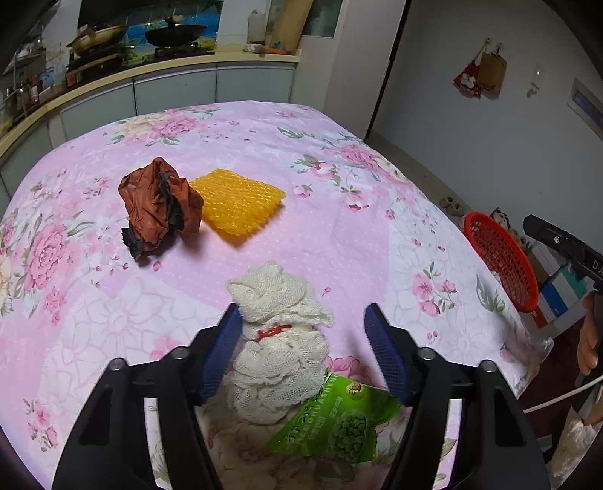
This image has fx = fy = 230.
farthest of the green packet at <335, 426> and the spot at <370, 126>	spot at <370, 126>
the white rag at <276, 339> distance to camera (meters)	0.109
the spot at <352, 352> compared to the pink cloth at <339, 233>, nearer	spot at <352, 352>
the spot at <422, 181> z-depth (meters)	1.846
the spot at <312, 355> camera depth (meters)	0.107
the spot at <241, 82> depth (meters)	0.818
